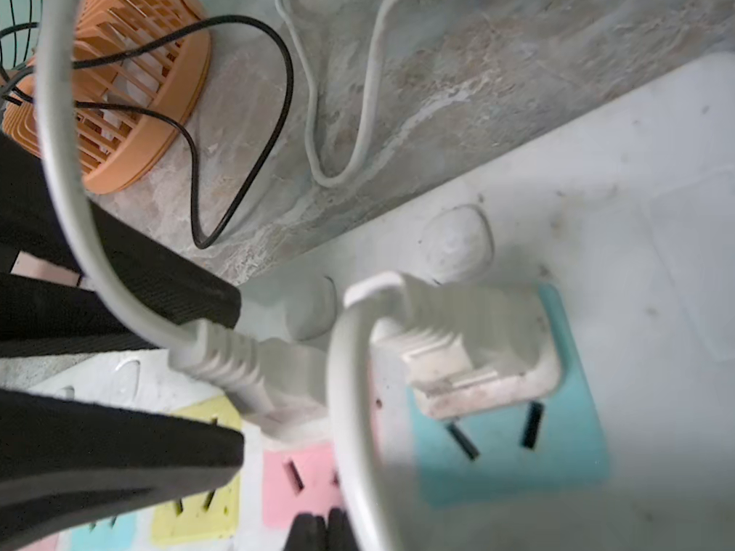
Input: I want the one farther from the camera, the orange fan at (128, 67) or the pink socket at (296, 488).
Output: The orange fan
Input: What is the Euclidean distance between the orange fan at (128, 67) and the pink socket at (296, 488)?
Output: 253 millimeters
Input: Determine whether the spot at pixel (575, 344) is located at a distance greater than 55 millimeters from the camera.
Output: Yes
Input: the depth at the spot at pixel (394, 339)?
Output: 80 millimeters
